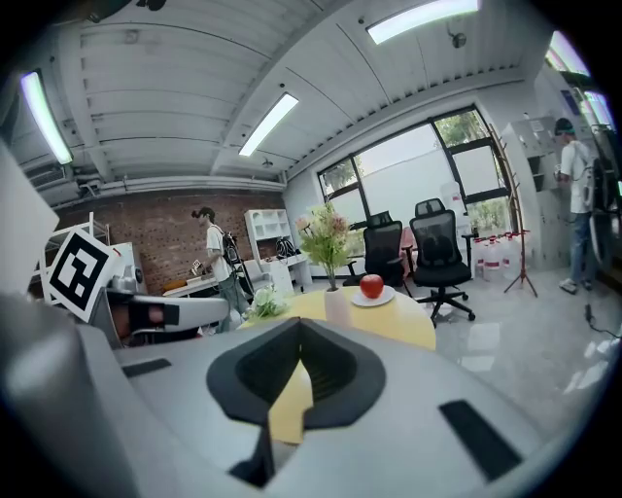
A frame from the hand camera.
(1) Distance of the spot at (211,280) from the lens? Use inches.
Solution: About 84.8in from the camera.
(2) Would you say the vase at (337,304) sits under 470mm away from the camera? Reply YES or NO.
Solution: YES
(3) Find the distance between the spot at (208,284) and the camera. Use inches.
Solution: Its depth is about 80.6in.
